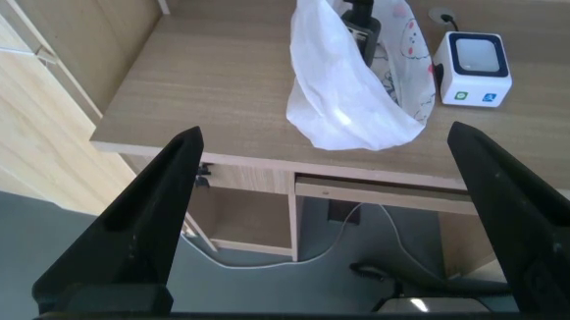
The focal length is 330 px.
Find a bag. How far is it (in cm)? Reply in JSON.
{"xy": [351, 112], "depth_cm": 42.1}
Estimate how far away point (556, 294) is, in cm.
7.7
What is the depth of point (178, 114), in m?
0.50
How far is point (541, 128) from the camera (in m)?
0.48
